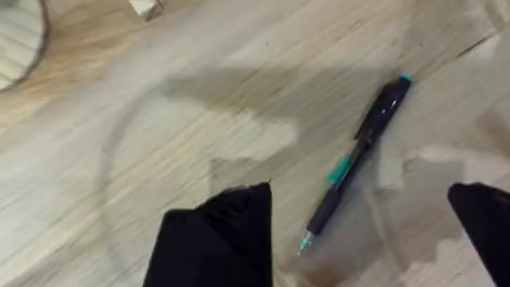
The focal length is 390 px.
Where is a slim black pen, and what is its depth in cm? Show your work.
Pixel: (355, 166)
Edges: (308, 231), (403, 75)
Apparent size = sqrt((403 - 308)^2 + (231 - 75)^2) = 183 px
Physical size: about 12.8 cm
Distance from the camera = focal length * physical size / apparent size = 390 * 12.8 / 183 = 27.3 cm
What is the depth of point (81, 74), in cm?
28.2
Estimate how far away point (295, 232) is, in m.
0.29
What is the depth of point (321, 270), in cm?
28.8
